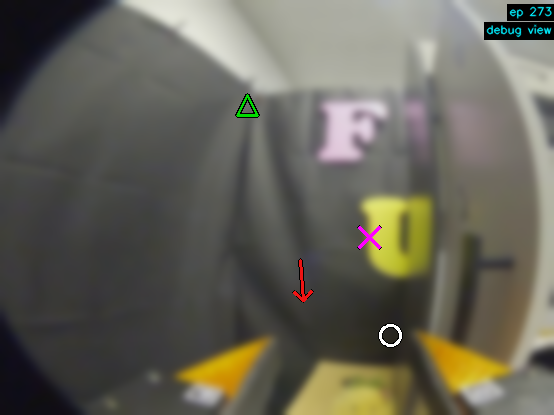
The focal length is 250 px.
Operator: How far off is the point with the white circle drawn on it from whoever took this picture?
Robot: 78.9 centimeters
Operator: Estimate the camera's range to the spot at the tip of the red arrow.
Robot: 87.8 centimeters
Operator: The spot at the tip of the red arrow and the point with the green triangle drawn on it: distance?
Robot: 104.2 centimeters
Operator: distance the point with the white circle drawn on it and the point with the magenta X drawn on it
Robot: 49.1 centimeters
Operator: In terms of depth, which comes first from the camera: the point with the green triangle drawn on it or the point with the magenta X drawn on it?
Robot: the point with the magenta X drawn on it
